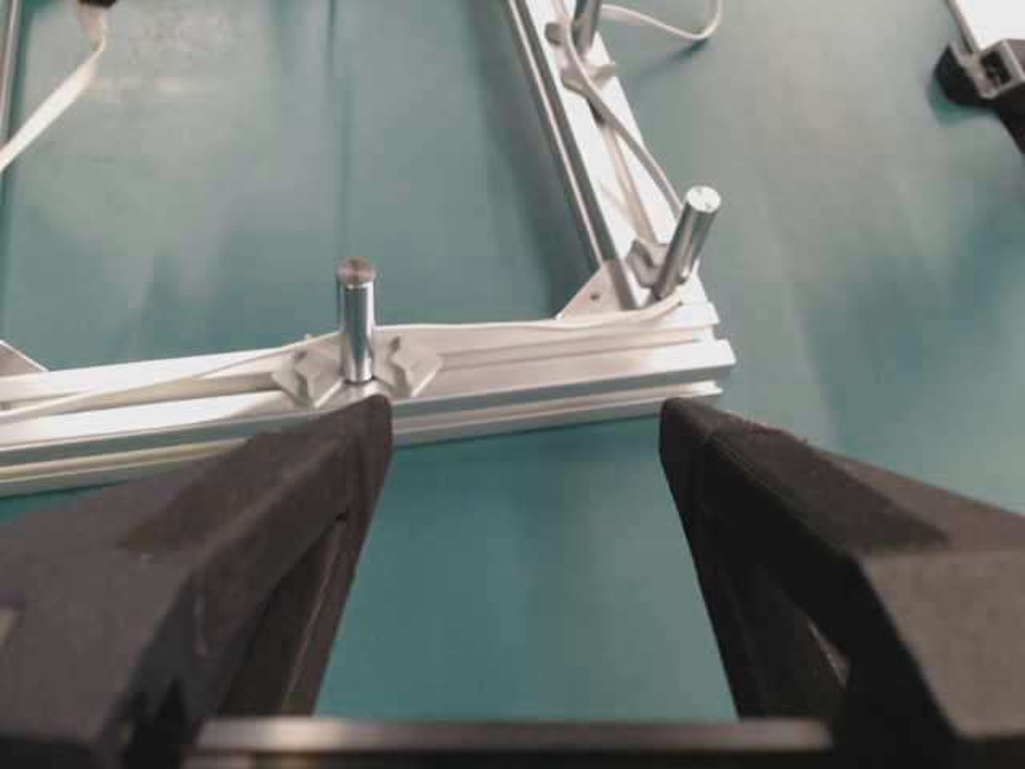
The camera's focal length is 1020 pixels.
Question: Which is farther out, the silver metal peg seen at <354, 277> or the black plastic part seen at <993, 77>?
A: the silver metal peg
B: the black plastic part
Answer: B

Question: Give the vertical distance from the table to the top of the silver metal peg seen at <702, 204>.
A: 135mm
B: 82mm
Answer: B

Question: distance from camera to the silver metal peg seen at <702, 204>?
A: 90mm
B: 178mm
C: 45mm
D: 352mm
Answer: D

